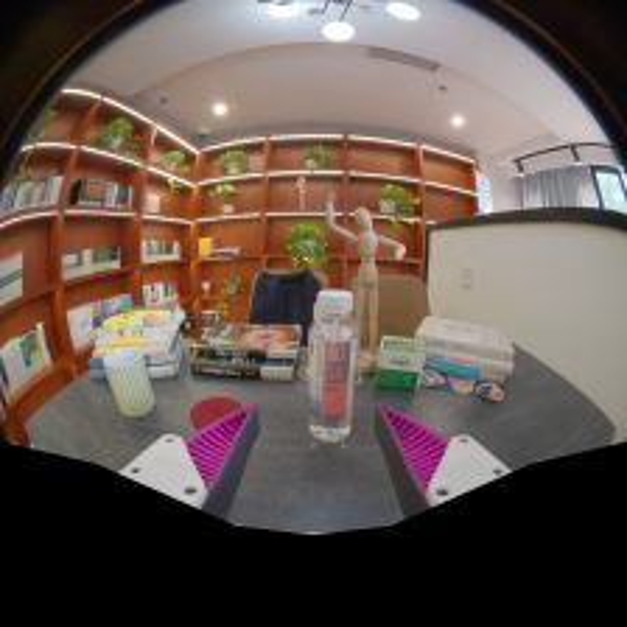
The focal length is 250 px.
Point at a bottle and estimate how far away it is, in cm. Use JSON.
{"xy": [331, 331], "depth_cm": 25.2}
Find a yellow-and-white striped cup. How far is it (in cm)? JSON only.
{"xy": [124, 368], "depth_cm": 27.0}
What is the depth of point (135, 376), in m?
0.288
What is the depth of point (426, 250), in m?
1.298
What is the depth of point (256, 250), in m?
2.479
